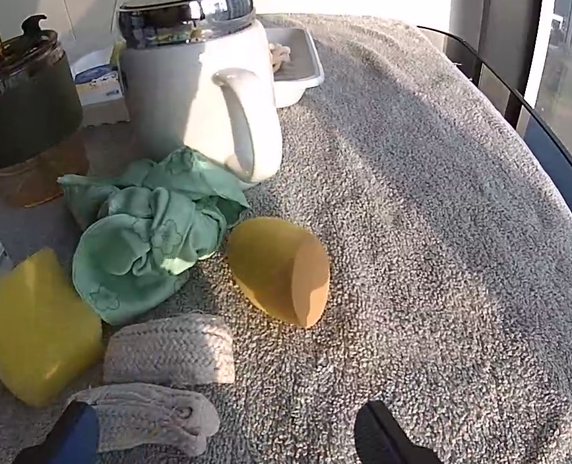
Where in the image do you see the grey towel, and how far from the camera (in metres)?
(455, 252), 0.210 metres

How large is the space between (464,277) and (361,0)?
2.237 ft

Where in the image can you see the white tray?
(300, 64)

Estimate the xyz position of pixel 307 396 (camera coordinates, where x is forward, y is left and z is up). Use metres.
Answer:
(0.149, -0.010, -0.064)

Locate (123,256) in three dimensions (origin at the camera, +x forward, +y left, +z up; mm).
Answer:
(161, 68, -9)

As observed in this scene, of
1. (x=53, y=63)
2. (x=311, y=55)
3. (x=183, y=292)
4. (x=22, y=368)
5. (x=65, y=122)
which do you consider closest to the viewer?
(x=22, y=368)

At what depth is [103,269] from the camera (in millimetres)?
162

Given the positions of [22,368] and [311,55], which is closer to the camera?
[22,368]

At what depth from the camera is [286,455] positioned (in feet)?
0.434

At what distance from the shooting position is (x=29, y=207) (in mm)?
248

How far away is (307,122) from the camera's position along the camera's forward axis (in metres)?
0.313

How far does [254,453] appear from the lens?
13.3 centimetres

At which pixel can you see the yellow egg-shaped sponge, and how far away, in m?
[280,271], 0.157 m

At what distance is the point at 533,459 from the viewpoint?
0.410 ft

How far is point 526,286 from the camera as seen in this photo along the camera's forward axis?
7.48 inches

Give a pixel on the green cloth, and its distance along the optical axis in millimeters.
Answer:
(152, 232), 158 millimeters

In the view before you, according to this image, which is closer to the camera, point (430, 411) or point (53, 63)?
point (430, 411)

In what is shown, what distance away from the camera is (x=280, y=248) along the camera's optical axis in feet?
0.532

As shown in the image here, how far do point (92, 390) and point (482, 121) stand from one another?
362 millimetres

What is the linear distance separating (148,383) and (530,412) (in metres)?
0.163

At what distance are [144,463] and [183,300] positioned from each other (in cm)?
8.0
